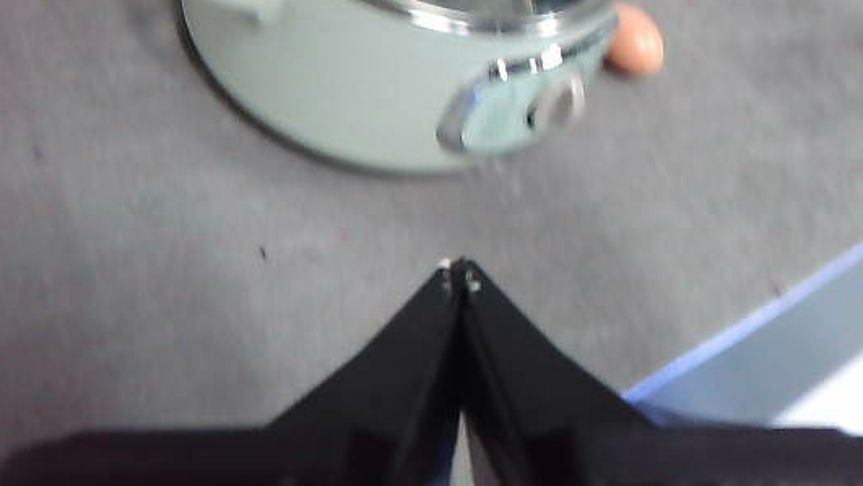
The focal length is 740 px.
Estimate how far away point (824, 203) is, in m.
0.543
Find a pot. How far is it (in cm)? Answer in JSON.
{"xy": [350, 56], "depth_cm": 33.8}
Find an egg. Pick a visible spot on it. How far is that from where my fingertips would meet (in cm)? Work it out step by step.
Where the fingertips would meet: at (458, 286), depth ≈ 13.3 cm
Egg: at (634, 41), depth ≈ 54.9 cm
Forward = object depth − fingertip depth = 54.9 − 13.3 = 41.6 cm
Right of the fingertips ≈ 13.1 cm
Down from the fingertips ≈ -9.8 cm
Distance = √(forward² + right² + down²) = √(41.6² + 13.1² + (-9.8)²) = 44.7 cm
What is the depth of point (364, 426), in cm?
7.8
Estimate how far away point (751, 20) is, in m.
0.662
